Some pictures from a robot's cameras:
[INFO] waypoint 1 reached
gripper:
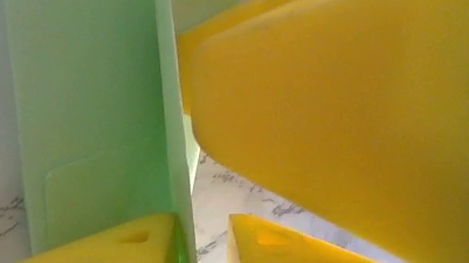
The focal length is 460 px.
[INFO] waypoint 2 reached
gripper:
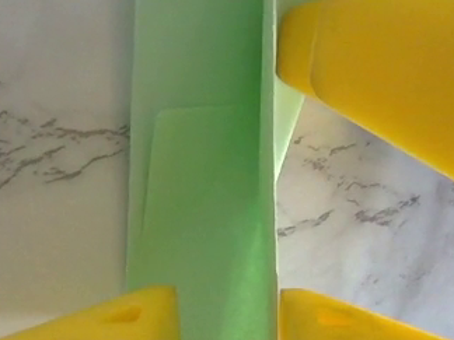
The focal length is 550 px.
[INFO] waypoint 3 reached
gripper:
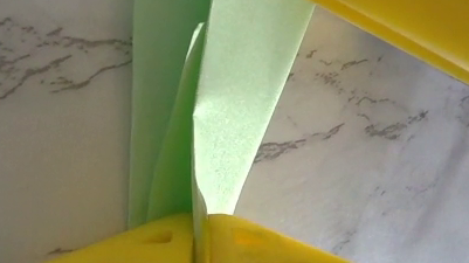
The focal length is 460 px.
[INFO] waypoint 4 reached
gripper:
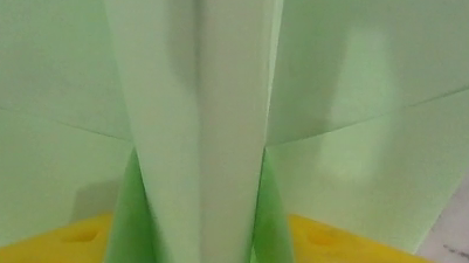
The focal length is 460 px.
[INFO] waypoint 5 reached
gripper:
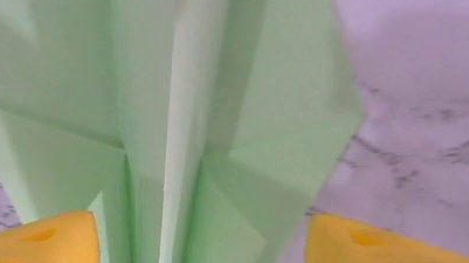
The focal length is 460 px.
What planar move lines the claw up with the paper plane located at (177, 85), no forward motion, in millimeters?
Left 8mm, up 8mm
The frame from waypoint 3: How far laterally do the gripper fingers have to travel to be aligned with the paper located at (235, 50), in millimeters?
Right 6mm
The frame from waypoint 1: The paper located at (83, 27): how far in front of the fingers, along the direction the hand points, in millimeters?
15mm
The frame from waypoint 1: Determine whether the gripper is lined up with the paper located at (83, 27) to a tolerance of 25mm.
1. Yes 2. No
2
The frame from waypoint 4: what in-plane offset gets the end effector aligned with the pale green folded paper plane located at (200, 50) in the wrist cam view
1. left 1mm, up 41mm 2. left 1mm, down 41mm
1
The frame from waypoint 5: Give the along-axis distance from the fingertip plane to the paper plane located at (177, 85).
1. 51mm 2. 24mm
1
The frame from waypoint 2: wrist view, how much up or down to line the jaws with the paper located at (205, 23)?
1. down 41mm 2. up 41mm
2
